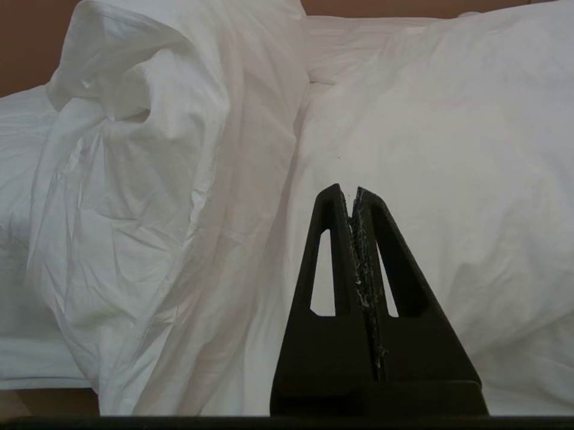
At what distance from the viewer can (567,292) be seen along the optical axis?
30.8 cm

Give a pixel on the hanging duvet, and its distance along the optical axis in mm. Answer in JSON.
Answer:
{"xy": [477, 180], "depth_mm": 333}

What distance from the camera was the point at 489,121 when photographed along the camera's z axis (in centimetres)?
37.1

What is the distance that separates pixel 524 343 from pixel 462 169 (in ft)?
0.630

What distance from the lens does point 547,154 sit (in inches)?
13.37

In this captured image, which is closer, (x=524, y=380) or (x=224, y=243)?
(x=224, y=243)

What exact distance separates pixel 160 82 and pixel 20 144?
0.454m

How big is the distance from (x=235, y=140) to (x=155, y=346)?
149 millimetres

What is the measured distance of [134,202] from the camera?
0.903 ft

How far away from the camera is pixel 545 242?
314 mm

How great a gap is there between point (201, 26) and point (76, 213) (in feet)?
0.535

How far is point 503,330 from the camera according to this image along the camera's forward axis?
0.315 m

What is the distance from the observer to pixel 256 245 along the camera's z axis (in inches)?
12.76

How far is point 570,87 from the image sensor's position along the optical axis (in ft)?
1.259

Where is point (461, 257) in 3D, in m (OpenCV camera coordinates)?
(0.148, 0.036, 0.313)

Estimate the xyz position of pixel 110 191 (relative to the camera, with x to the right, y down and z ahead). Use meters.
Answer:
(-0.123, -0.017, 0.283)

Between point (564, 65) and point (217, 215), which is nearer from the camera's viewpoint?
point (217, 215)

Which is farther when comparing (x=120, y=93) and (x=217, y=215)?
(x=120, y=93)
